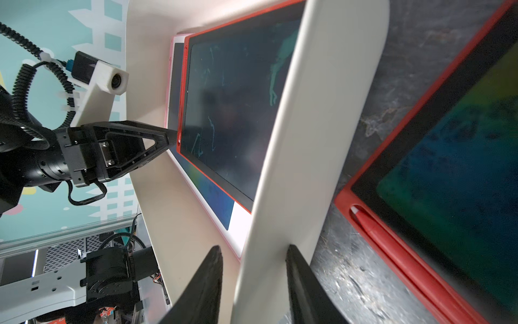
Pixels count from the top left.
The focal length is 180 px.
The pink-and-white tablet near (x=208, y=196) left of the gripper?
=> yes
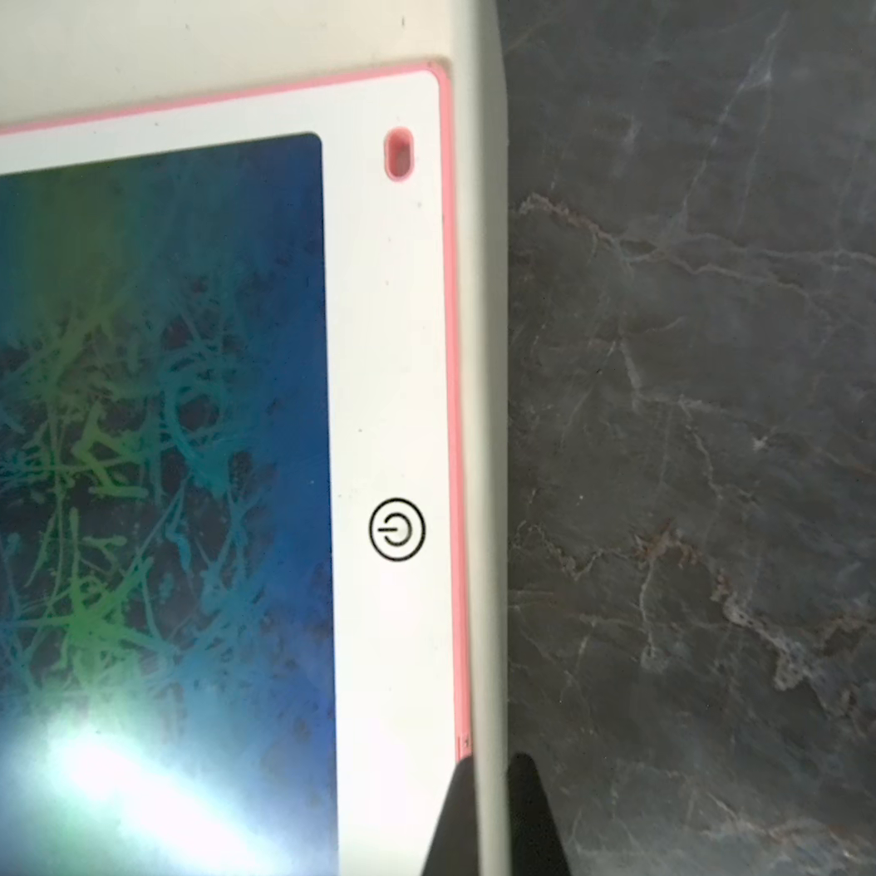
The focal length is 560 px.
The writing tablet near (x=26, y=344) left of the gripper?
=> yes
